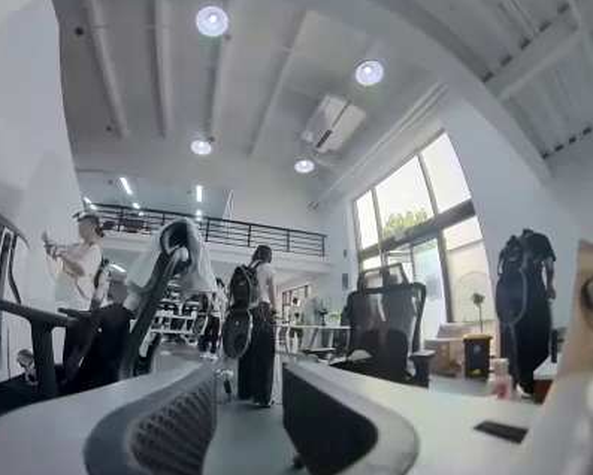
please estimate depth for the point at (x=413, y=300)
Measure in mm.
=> 1269 mm
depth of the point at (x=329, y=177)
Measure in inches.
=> 258.4 in
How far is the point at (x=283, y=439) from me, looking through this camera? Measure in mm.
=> 1151 mm
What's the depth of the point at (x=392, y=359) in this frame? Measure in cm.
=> 115.8 cm
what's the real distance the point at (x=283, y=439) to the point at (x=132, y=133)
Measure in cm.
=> 757.3 cm
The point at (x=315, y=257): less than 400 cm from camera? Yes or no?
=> No
